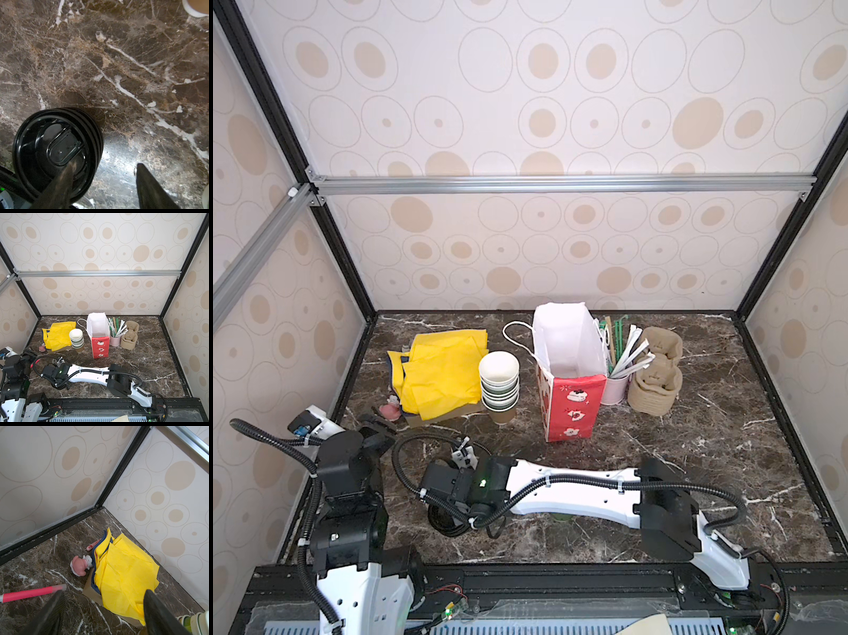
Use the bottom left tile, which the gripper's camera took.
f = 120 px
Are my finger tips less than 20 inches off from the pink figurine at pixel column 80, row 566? Yes
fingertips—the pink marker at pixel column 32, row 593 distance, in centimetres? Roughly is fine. 24 centimetres
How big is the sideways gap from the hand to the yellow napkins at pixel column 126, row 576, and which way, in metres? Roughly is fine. 0.07 metres to the right
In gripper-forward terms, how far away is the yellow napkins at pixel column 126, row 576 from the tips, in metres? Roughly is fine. 0.21 metres
